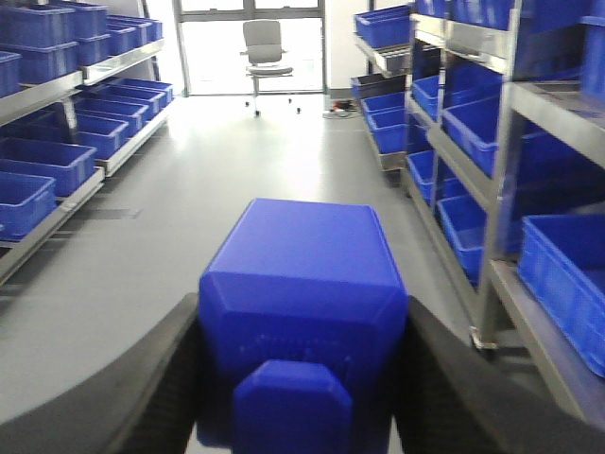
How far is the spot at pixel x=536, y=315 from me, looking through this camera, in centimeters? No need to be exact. 110
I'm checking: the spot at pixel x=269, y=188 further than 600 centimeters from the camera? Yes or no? No
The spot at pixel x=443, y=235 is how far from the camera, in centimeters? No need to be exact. 194
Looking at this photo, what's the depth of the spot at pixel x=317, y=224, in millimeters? 136
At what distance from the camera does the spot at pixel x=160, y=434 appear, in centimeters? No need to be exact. 8
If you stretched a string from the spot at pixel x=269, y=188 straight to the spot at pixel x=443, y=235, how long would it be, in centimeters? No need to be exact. 133
